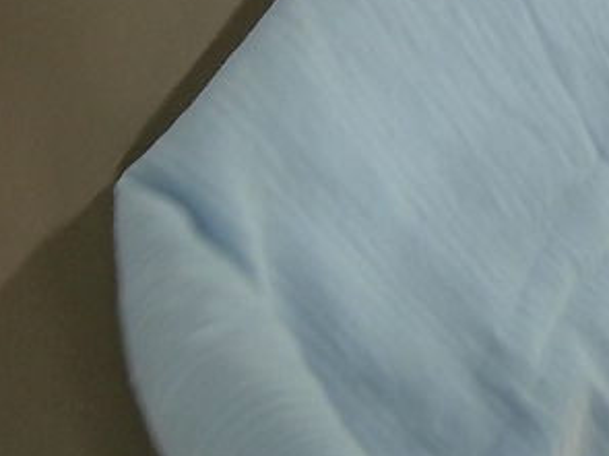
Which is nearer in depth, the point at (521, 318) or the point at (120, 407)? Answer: point at (120, 407)
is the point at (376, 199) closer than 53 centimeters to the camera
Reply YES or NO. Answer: YES.
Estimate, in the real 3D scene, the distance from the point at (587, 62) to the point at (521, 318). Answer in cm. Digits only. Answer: 11.7
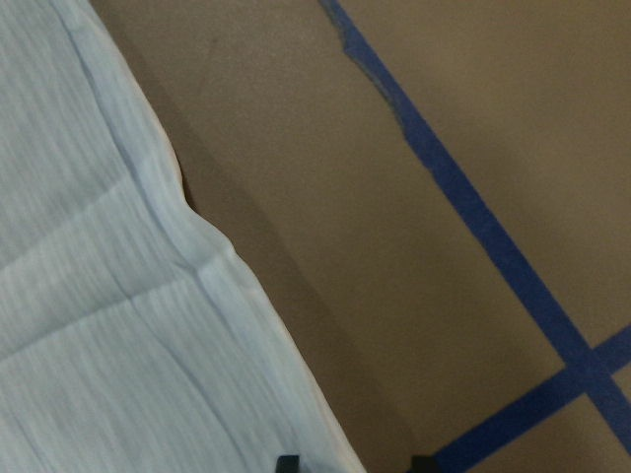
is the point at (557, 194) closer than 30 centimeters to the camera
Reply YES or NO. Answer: YES.
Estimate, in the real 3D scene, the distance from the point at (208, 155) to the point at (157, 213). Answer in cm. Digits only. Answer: 2.9
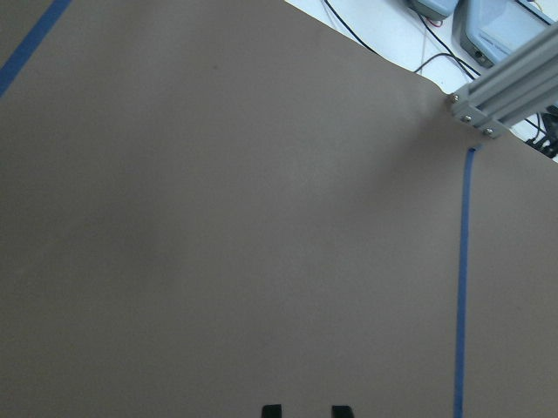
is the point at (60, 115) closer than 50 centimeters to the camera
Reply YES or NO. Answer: YES.
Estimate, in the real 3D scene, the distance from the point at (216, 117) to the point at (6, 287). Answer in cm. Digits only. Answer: 18.3
